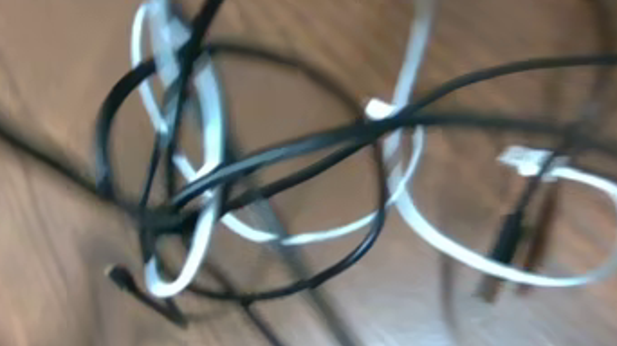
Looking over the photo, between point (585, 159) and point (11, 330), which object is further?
point (11, 330)

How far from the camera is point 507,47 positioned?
0.301 m

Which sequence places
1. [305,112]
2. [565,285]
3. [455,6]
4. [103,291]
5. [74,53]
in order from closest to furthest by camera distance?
1. [565,285]
2. [455,6]
3. [305,112]
4. [103,291]
5. [74,53]

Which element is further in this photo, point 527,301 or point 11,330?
point 11,330

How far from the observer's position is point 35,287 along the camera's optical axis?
512mm

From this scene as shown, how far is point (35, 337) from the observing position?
49.6 cm

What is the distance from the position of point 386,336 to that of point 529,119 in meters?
0.129

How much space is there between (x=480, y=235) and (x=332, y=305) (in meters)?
0.092

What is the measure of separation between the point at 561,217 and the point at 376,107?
0.392 ft

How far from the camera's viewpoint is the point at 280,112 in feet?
1.252

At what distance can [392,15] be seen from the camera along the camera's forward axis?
34.7 centimetres

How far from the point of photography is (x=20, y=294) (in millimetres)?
524

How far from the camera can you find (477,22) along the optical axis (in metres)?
0.314

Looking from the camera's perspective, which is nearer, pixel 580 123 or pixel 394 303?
pixel 580 123

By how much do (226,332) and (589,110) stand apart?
0.796 ft

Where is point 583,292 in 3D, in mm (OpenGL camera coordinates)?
(120, -52, -254)

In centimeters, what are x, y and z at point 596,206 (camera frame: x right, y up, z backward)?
(12.6, -1.5, -25.9)

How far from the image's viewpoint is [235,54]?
0.420 m

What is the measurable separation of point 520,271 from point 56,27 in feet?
1.660

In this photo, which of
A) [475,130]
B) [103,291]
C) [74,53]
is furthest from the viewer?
[74,53]

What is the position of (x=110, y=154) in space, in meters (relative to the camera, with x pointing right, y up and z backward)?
(-0.164, 0.015, -0.483)

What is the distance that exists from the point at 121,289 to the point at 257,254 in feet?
0.450

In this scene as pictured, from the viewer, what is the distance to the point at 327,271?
13.13 inches
